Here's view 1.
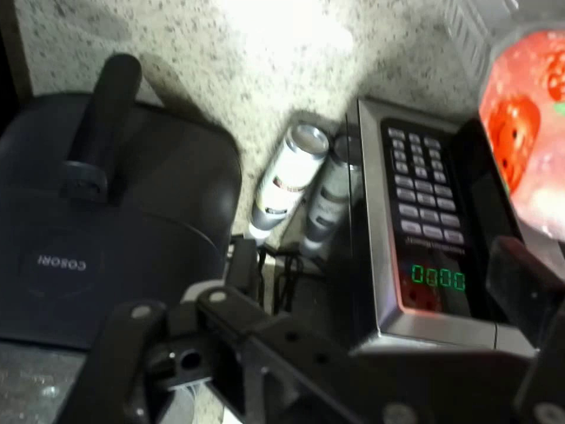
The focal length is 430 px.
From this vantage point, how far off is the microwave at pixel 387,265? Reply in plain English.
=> Seen from the camera, the microwave at pixel 387,265 lies at a depth of 0.314 m.
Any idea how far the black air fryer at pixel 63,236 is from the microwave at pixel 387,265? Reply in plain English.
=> Going straight from the black air fryer at pixel 63,236 to the microwave at pixel 387,265 covers 0.275 m.
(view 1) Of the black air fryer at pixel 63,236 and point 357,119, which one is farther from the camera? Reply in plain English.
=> Of point 357,119 and the black air fryer at pixel 63,236, the one with the larger depth is point 357,119.
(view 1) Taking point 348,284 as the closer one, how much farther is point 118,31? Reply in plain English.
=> From the viewpoint, point 118,31 is farther than point 348,284 by approximately 0.059 m.
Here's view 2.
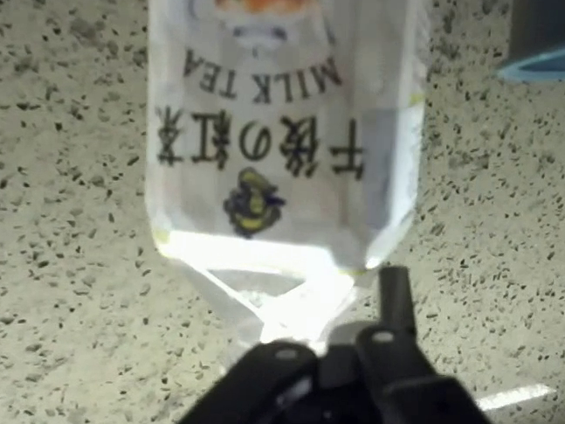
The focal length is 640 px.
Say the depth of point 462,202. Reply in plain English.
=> The camera sees point 462,202 at a depth of 0.295 m.
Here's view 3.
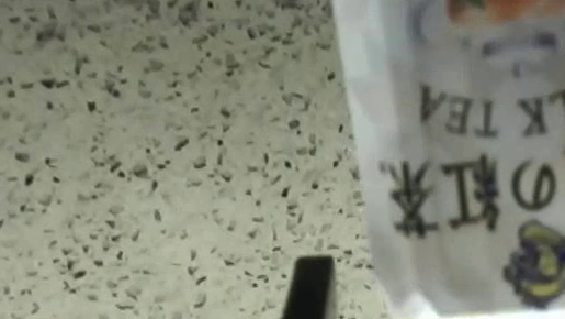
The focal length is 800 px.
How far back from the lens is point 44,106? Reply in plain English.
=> The range from the camera to point 44,106 is 0.252 m.
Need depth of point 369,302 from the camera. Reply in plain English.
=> Looking through the camera, point 369,302 is about 0.274 m away.
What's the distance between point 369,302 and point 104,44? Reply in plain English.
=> The segment joining point 369,302 and point 104,44 has a length of 0.118 m.
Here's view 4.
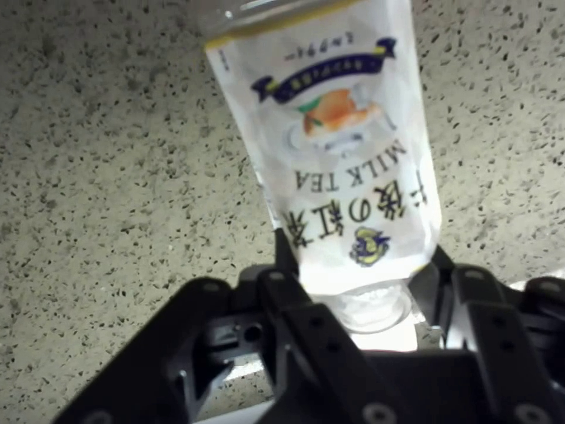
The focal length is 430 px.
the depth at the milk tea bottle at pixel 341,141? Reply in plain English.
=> From the viewpoint of this photo, the milk tea bottle at pixel 341,141 is 0.127 m away.
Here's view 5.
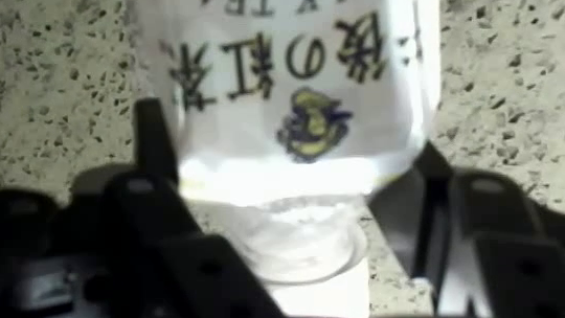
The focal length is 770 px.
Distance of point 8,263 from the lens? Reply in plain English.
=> The photo places point 8,263 at a depth of 0.102 m.
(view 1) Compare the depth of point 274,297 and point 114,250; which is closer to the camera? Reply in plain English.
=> Of point 274,297 and point 114,250, the shallower in depth is point 114,250.
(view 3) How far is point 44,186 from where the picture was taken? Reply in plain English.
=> Judging by eye, point 44,186 is 0.255 m from the camera.
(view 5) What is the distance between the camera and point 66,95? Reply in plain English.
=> Seen from the camera, point 66,95 lies at a depth of 0.262 m.
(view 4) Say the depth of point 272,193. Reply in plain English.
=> Seen from the camera, point 272,193 lies at a depth of 0.138 m.
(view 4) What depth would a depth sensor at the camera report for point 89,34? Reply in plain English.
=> Point 89,34 lies at roughly 0.225 m from the camera.
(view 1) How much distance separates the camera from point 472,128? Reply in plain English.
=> Point 472,128 sits 0.424 m from the camera.
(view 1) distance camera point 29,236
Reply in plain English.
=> Looking through the camera, point 29,236 is about 0.372 m away.
